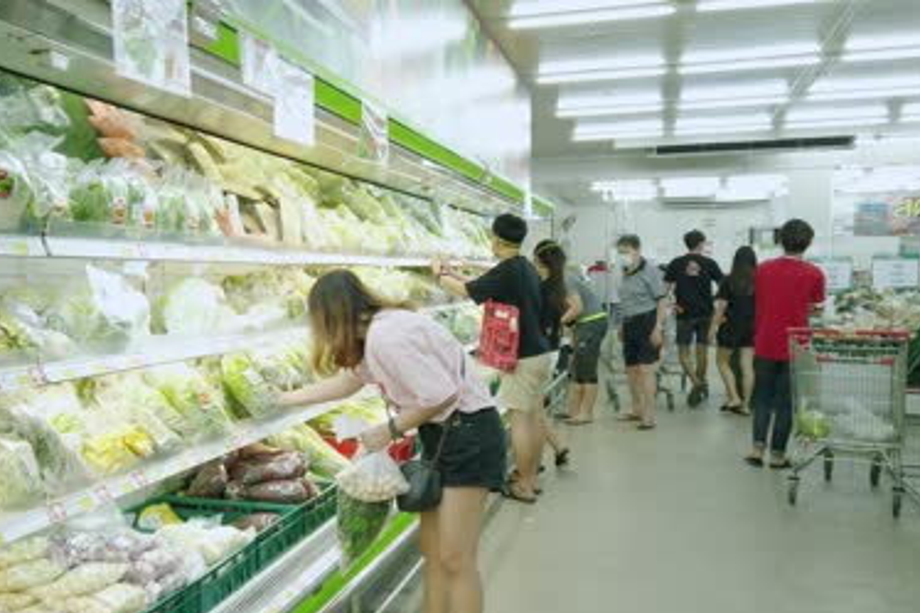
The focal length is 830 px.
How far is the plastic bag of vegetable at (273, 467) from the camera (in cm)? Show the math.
Edges: (229, 474), (307, 461)
Physical size ≈ 29.9 cm
Size in pixels = sqrt((307 - 229)^2 + (474 - 461)^2) = 79 px
Depth = focal length * physical size / size in pixels = 830 * 29.9 / 79 = 314.1 cm
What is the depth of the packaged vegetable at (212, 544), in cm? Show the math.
Edges: (156, 530), (239, 549)
Physical size ≈ 26.0 cm
Size in pixels = sqrt((239 - 156)^2 + (549 - 530)^2) = 85 px
Depth = focal length * physical size / size in pixels = 830 * 26.0 / 85 = 253.9 cm
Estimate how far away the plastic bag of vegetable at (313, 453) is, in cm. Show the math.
Edges: (285, 429), (339, 471)
Physical size ≈ 29.3 cm
Size in pixels = sqrt((339 - 285)^2 + (471 - 429)^2) = 68 px
Depth = focal length * physical size / size in pixels = 830 * 29.3 / 68 = 357.6 cm
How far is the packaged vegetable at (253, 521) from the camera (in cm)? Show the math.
Edges: (233, 521), (277, 521)
Physical size ≈ 15.1 cm
Size in pixels = 277 - 233 = 44 px
Depth = focal length * physical size / size in pixels = 830 * 15.1 / 44 = 284.8 cm
